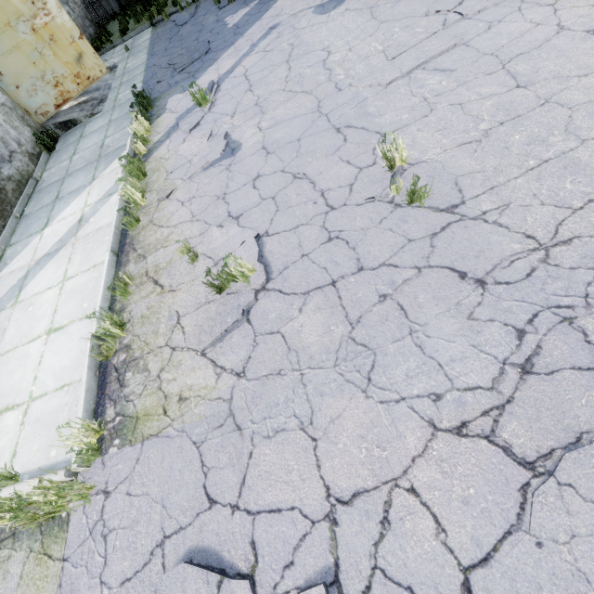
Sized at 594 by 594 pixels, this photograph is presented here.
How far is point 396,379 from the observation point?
8.00ft

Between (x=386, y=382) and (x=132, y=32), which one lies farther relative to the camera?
(x=132, y=32)

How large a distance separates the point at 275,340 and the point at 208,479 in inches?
52.1

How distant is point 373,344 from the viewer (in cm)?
265

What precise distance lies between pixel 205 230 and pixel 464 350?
3.58 metres

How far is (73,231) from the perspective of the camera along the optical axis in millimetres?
5668

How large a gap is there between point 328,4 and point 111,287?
860 cm

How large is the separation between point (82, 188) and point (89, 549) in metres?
6.79

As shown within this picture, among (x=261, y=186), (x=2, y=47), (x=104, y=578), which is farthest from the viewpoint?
(x=2, y=47)

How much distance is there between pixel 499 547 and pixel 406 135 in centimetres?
425

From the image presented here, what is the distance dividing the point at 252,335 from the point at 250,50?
26.5 feet

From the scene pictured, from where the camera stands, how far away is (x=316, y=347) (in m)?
2.82

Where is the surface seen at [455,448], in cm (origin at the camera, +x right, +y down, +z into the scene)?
(111, 106, 208)

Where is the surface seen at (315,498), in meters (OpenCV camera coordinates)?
(0.13, 1.50, 2.20)

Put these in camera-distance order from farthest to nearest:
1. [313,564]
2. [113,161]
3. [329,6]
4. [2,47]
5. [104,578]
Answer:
[2,47] → [329,6] → [113,161] → [104,578] → [313,564]

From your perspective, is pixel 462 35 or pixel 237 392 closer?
pixel 237 392

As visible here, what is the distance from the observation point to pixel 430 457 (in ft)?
6.90

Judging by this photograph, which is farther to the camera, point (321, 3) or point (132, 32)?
point (132, 32)

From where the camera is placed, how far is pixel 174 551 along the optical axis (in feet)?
7.63

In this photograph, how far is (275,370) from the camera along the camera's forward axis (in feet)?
9.29

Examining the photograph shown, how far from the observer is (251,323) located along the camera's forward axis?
126 inches

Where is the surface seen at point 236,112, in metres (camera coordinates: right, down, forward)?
(-1.23, -3.72, 6.00)

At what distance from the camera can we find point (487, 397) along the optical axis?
2.17 m
